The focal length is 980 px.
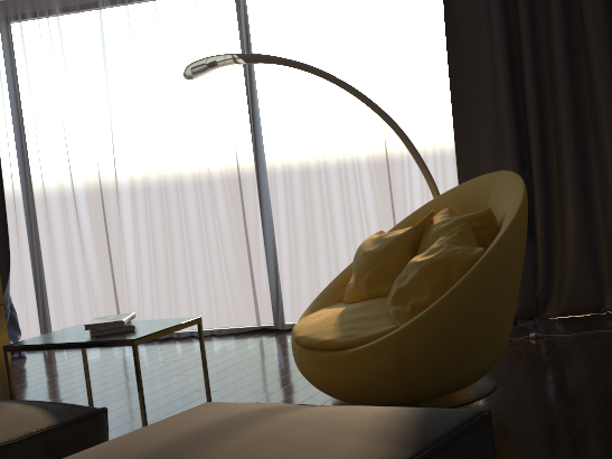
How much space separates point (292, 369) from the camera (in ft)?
18.5

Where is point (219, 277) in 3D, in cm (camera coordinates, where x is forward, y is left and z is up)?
(724, 61, -34)

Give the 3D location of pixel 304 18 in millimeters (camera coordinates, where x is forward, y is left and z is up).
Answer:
(6774, 2, 1442)

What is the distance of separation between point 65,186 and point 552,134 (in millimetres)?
3651

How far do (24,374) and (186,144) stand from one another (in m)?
1.90

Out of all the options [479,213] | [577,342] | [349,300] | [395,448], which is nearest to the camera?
[395,448]

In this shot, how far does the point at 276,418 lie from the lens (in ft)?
8.94

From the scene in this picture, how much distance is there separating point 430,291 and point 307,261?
9.61 feet

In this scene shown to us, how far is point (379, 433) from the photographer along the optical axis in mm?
2516

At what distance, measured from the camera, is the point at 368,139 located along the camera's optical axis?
6.73 metres

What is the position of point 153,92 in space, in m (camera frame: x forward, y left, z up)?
(7.25, 1.07, 0.98)

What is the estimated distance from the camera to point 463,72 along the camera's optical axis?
20.1ft

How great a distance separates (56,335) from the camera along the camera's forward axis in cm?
409

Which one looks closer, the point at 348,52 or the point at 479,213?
the point at 479,213

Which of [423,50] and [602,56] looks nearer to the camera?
[602,56]

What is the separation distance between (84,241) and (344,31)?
2497 mm

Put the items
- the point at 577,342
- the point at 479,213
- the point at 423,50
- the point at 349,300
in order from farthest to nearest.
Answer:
1. the point at 423,50
2. the point at 577,342
3. the point at 349,300
4. the point at 479,213

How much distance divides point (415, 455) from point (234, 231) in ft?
15.9

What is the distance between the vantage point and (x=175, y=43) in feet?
23.7

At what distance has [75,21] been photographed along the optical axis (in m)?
7.44

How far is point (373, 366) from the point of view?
13.2 ft

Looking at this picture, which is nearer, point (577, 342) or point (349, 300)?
point (349, 300)

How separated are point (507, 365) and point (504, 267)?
3.75 feet
